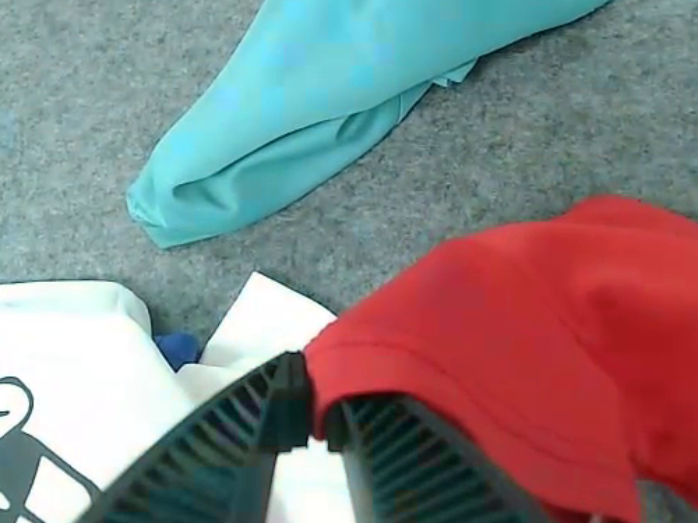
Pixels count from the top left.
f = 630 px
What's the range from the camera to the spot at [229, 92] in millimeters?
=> 275
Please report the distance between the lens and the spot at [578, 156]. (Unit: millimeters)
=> 298
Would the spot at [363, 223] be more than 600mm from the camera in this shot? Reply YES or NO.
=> NO
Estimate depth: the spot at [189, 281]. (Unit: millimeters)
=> 315
